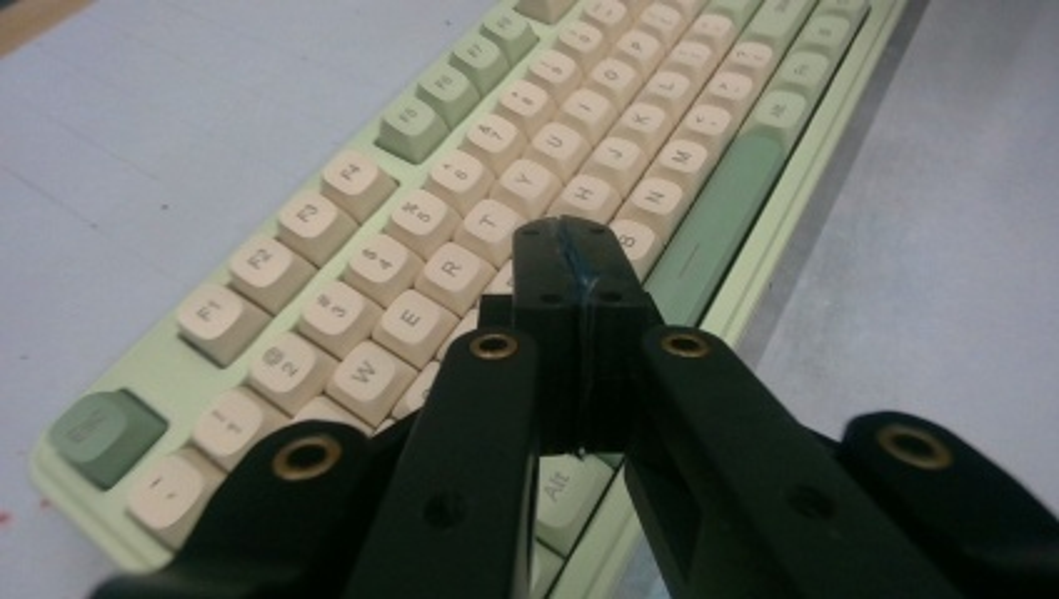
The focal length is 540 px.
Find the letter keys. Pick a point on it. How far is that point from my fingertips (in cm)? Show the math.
Where the fingertips would meet: at (554, 276), depth ~ 10.8 cm
Letter keys: at (450, 270), depth ~ 15.3 cm
Forward = object depth - fingertip depth = 15.3 - 10.8 = 4.5 cm
Right of the fingertips ~ -2.7 cm
Down from the fingertips ~ -0.4 cm
Total distance = sqrt(forward**2 + right**2 + down**2) = sqrt(4.5**2 + (-2.7)**2 + (-0.4)**2) = 5.3 cm
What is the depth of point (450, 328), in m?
0.15
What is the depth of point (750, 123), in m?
0.18
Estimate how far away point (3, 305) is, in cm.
20.0
